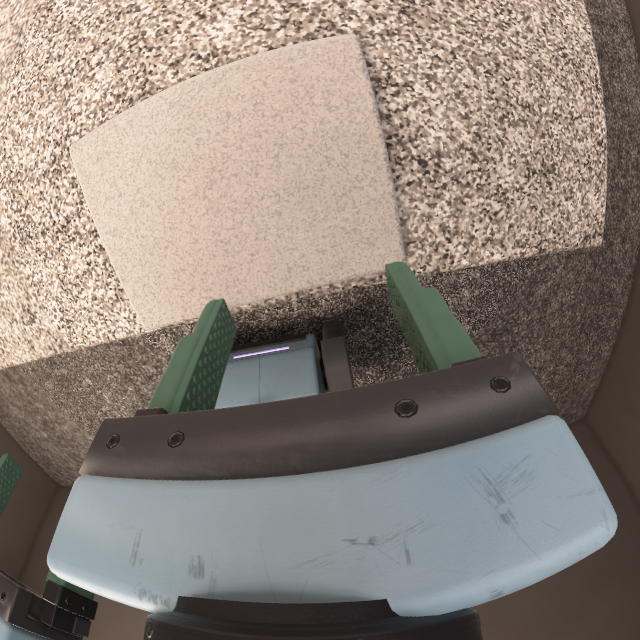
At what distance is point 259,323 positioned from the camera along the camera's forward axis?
3.717ft

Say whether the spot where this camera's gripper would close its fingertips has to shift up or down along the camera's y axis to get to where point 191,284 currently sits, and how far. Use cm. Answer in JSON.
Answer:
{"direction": "up", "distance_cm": 2.0}

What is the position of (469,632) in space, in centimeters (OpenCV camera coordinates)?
(2.2, 4.6, 2.6)

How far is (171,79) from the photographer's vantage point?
0.180 metres

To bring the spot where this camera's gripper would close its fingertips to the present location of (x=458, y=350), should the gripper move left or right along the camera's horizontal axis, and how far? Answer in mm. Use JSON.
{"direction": "right", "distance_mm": 46}

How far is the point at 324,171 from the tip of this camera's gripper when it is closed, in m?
0.120

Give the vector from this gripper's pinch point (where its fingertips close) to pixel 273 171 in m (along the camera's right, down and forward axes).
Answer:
(-0.028, -0.100, 0.064)

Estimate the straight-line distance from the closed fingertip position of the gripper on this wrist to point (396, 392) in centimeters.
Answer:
9.6

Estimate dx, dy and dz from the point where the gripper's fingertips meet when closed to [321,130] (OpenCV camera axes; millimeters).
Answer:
(8, -127, 49)

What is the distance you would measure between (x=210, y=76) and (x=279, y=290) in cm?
18.6

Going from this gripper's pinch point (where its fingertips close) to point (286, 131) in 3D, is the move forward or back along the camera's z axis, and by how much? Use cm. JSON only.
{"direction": "forward", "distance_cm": 4.9}

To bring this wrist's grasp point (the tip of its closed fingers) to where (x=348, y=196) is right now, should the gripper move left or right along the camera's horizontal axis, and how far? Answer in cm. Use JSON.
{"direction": "right", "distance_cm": 2.8}

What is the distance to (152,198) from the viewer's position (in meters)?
0.219

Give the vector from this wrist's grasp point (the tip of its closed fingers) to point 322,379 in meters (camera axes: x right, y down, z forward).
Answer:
(0.014, 0.198, 0.830)

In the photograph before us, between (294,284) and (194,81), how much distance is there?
0.187 m

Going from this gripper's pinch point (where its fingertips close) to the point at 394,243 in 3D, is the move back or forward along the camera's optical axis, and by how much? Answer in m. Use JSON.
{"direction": "forward", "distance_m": 0.096}

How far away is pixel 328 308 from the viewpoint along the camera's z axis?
3.646ft

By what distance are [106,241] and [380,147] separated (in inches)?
9.68

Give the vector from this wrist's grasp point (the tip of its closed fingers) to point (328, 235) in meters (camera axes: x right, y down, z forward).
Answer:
(0.013, -0.056, 0.092)

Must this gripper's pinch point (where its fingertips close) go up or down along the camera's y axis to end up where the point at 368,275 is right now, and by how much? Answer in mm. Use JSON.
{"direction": "up", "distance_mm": 29}
